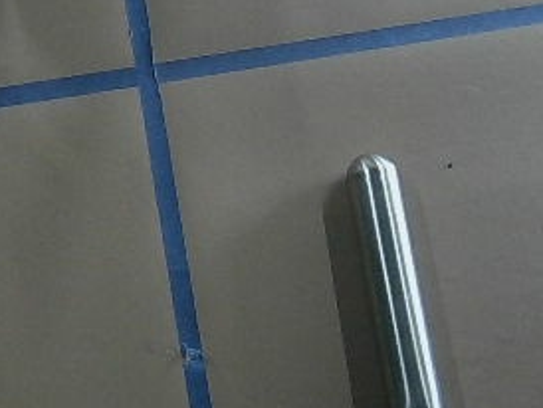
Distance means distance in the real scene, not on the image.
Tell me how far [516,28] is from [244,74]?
0.447 feet

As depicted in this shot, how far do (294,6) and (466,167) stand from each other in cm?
11.4

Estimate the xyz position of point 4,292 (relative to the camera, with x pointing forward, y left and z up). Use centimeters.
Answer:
(42.2, 12.3, -4.1)

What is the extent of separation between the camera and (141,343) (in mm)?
426

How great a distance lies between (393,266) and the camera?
1.388 ft

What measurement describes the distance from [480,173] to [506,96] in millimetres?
41

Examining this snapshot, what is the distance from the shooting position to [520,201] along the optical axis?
1.478 feet

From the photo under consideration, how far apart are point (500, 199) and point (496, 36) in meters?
0.080

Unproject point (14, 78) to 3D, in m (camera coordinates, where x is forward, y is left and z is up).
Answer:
(0.430, 0.122, 0.060)

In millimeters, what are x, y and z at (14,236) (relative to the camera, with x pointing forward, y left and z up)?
(424, 119, -15)

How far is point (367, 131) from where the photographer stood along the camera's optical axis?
44.6 centimetres

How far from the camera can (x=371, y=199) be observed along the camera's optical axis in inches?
16.78

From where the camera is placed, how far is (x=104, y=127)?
0.433 metres

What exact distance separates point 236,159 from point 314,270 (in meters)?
0.064

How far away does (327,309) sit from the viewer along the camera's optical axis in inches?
17.18

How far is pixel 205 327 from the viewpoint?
43.0 centimetres

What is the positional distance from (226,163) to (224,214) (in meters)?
0.025

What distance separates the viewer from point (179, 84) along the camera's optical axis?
17.26 inches
